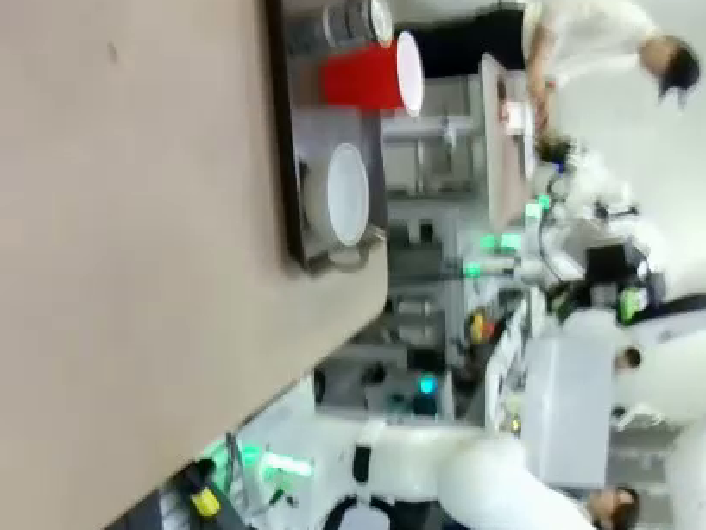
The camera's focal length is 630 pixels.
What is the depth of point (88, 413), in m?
0.440
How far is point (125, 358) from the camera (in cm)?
47.5
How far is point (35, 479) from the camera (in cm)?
39.2
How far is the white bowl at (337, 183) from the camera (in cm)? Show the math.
Real span: about 10.6 cm
Opposite edges: (335, 149), (335, 242)
Span in pixels = 242 - 149 = 93 px
Depth = focal length * real span / span in pixels = 630 * 10.6 / 93 = 71.8 cm
